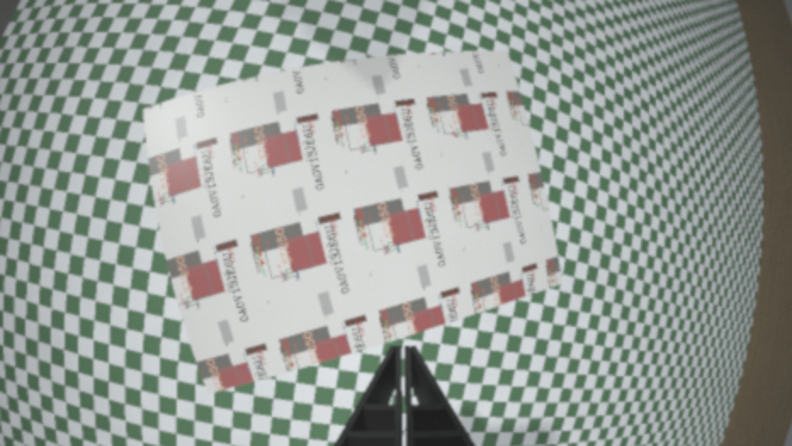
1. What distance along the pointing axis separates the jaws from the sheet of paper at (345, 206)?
About 16 centimeters, forward only.
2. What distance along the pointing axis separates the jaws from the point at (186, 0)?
About 20 centimeters, forward only.
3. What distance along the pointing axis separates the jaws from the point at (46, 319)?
About 7 centimeters, forward only.
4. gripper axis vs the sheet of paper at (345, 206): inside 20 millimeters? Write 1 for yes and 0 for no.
0
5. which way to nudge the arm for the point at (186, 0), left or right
Left for the point at (186, 0).
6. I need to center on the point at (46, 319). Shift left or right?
Left, as far as I can tell.
